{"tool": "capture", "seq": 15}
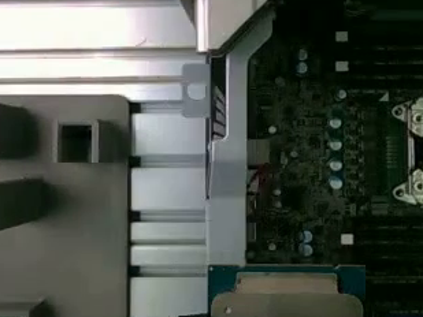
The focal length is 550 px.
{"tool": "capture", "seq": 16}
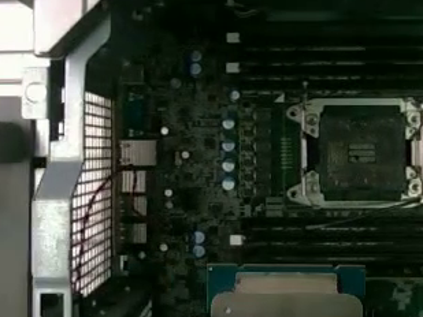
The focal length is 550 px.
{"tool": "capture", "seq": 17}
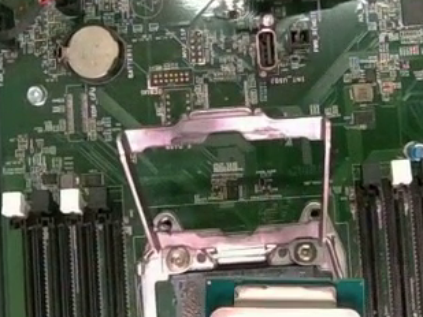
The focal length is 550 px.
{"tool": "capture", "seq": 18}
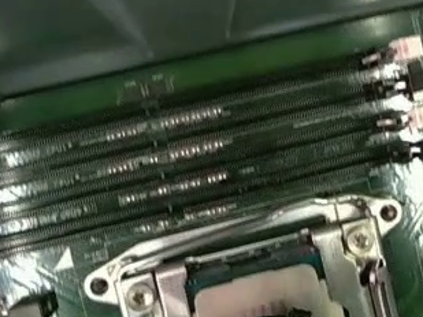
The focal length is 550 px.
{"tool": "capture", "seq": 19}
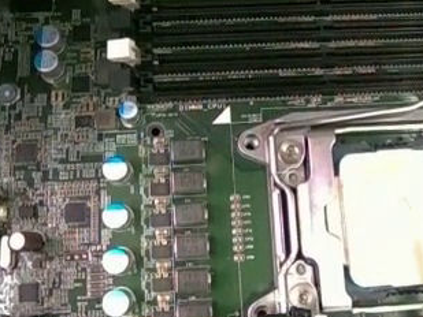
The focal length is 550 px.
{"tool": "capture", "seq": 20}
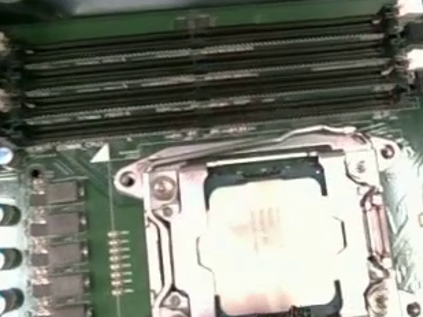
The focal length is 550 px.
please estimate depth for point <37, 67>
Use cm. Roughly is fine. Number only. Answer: 20
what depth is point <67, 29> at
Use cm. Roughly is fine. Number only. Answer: 20
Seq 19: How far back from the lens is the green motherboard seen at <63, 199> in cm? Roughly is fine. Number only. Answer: 18
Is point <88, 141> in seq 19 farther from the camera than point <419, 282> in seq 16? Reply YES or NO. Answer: NO
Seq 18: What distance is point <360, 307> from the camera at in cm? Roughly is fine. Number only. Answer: 17
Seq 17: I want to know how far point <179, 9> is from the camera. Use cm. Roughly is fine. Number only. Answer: 21
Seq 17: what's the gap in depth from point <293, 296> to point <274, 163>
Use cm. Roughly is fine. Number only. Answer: 5
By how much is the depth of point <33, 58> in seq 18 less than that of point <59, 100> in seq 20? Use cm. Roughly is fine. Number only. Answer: 6
